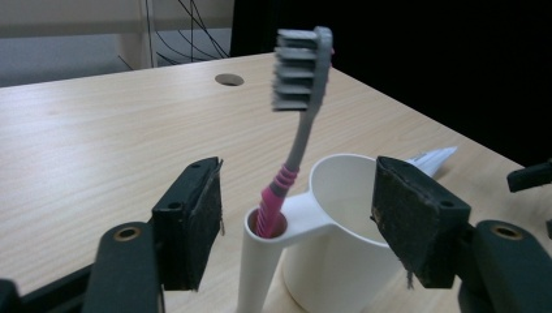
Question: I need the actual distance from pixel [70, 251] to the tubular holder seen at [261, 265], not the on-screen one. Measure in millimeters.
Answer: 160 millimetres

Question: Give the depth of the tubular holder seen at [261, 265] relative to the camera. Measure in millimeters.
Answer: 140 millimetres

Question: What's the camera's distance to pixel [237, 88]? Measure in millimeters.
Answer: 470 millimetres

